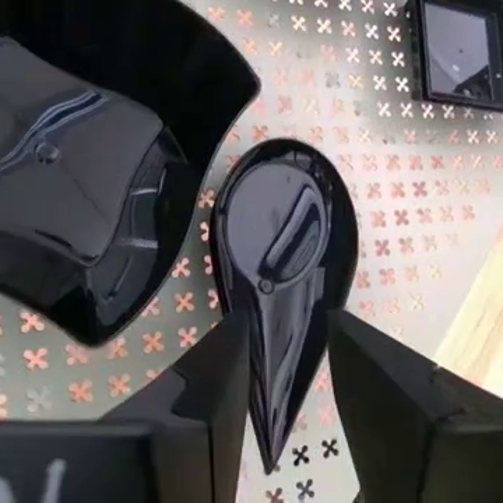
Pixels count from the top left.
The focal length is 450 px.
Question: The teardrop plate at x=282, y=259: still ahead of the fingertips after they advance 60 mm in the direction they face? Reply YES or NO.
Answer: NO

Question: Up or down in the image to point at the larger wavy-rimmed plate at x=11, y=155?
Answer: up

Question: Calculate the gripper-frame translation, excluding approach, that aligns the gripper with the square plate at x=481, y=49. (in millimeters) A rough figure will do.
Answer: 86 to the right, then 73 up

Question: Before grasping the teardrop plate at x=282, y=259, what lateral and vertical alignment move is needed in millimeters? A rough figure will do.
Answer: 0 to the left, then 7 up

